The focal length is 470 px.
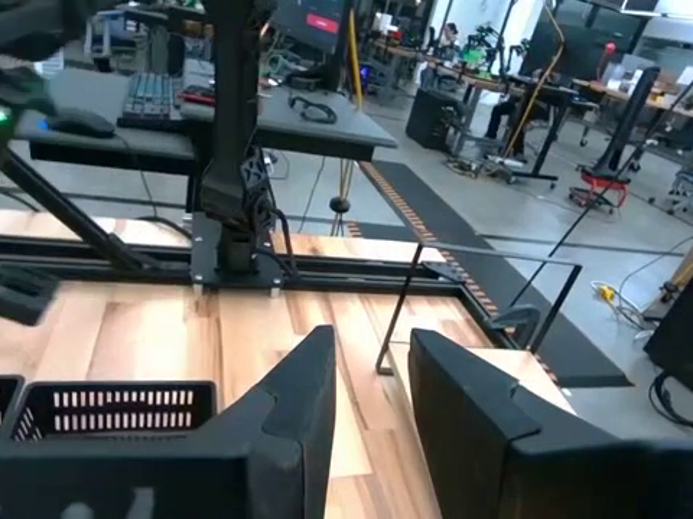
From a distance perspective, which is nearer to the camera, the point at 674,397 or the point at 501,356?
the point at 501,356

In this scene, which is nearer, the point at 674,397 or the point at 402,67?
the point at 674,397

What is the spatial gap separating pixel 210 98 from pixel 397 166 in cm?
353.2

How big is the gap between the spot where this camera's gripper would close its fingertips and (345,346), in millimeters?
501

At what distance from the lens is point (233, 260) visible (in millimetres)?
646

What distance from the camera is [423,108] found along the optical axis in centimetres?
504.0

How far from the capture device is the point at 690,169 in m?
4.845

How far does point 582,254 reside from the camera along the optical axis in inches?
137.63

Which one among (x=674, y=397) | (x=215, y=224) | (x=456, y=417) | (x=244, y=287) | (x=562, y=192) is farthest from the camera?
(x=562, y=192)

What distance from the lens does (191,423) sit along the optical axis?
1.421 feet

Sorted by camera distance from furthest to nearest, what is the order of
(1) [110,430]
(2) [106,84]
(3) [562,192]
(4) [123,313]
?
(3) [562,192] > (2) [106,84] > (4) [123,313] > (1) [110,430]

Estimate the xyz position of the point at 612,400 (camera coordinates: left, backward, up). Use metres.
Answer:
(-1.156, -2.040, -0.612)

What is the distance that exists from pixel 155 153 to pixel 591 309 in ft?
8.706

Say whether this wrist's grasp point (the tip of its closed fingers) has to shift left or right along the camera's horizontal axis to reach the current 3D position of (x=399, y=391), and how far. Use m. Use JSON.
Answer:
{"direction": "right", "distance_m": 0.055}

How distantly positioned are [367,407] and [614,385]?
205.4cm

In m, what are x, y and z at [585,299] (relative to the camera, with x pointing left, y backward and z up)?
(-1.450, -2.862, -0.242)

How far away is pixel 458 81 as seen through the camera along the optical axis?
188.48 inches

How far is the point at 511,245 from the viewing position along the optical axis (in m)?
3.304

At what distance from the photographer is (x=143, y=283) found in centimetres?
61.6

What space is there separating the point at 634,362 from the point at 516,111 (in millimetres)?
3049

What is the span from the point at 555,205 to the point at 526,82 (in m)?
1.172

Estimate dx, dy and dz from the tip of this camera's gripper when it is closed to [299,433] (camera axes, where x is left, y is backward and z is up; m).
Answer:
(0.013, 0.050, -0.003)

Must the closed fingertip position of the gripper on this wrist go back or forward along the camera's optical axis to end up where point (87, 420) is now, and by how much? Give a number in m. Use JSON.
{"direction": "forward", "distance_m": 0.293}

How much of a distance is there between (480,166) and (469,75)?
35.00 inches

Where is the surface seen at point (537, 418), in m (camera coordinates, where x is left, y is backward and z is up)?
(-0.026, -0.065, -0.022)

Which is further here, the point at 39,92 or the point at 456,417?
the point at 39,92

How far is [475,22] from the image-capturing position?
4.902m
